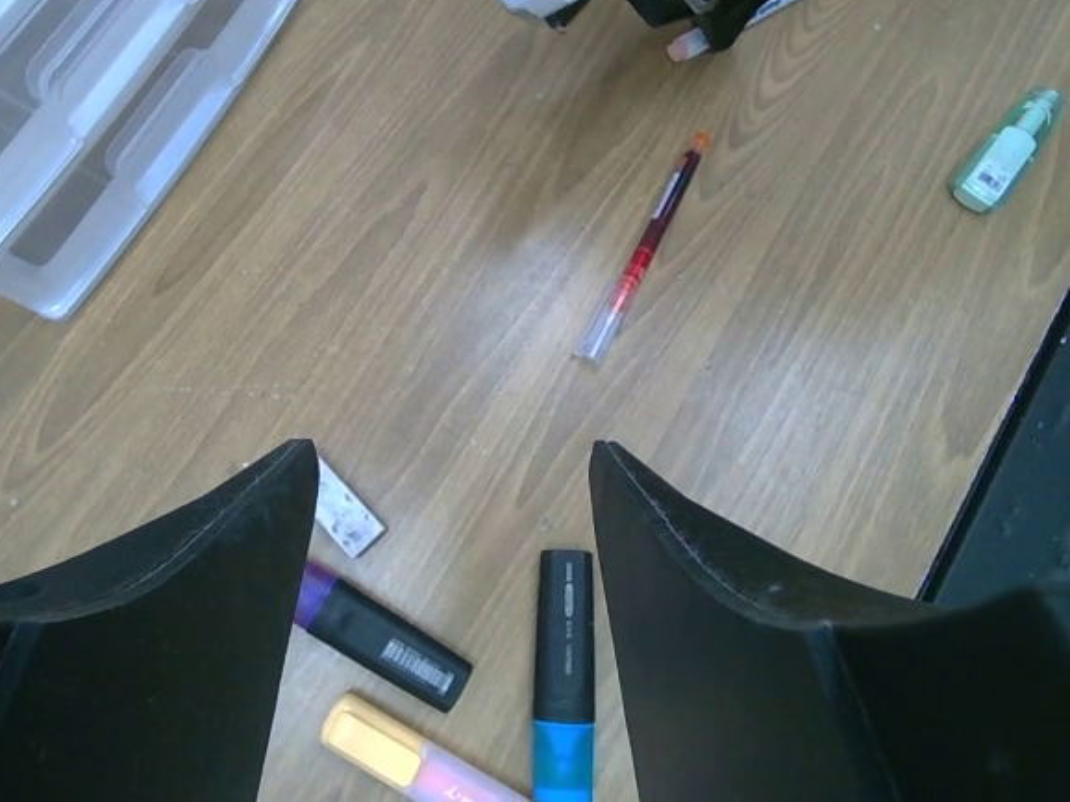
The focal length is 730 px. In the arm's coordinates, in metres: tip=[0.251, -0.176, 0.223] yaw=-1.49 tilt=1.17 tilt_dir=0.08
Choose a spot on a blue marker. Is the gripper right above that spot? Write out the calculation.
Blue marker: pixel (565, 676)
Where the gripper would land: (477, 530)
Error right in the image ≈ 0.039 m
Error up in the image ≈ -0.064 m
Image right, in the arm's axes = (cos(yaw), sin(yaw)) = (cos(-1.49), sin(-1.49)) = (0.081, -0.997)
Image up, in the arm's axes = (-sin(yaw), cos(yaw)) = (0.997, 0.081)
Move = error right × image right + error up × image up = 0.039 × (0.081, -0.997) + (-0.064) × (0.997, 0.081) = (-0.061, -0.044) m
Goal = tip + move = (0.251, -0.176) + (-0.061, -0.044) = (0.190, -0.220) m
Distance to move = √((-0.061)² + (-0.044)²) = 0.075 m
Lined up (within 0.02 m)? 0.075 ≥ 0.02, so no
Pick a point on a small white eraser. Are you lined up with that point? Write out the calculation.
Small white eraser: pixel (343, 515)
Where the gripper would land: (477, 530)
Error right in the image ≈ -0.062 m
Error up in the image ≈ 0.006 m
Image right, in the arm's axes = (cos(yaw), sin(yaw)) = (cos(-1.49), sin(-1.49)) = (0.081, -0.997)
Image up, in the arm's axes = (-sin(yaw), cos(yaw)) = (0.997, 0.081)
Move = error right × image right + error up × image up = -0.062 × (0.081, -0.997) + 0.006 × (0.997, 0.081) = (0.001, 0.062) m
Goal = tip + move = (0.251, -0.176) + (0.001, 0.062) = (0.252, -0.114) m
Distance to move = √(0.001² + 0.062²) = 0.062 m
Lined up (within 0.02 m)? 0.062 ≥ 0.02, so no
